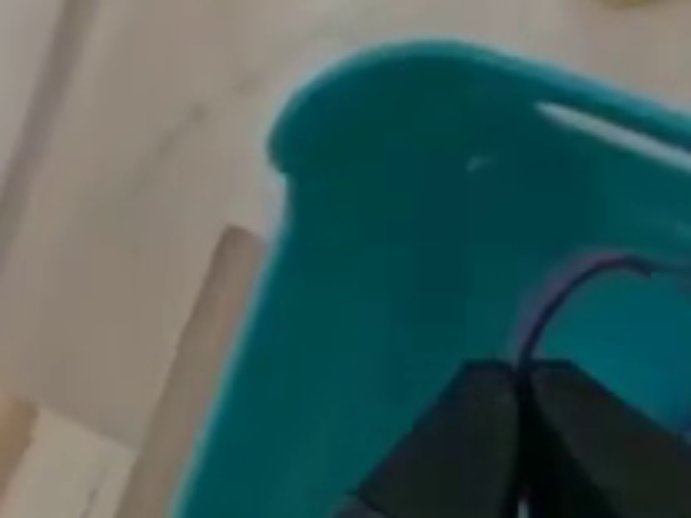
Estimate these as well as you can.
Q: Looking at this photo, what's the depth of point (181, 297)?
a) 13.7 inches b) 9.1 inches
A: b
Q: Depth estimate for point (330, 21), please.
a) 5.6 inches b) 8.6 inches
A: b
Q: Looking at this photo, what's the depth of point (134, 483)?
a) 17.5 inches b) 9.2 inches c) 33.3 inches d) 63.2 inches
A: b
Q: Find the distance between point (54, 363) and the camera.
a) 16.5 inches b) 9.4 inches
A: b
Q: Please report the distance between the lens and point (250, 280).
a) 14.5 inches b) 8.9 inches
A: b
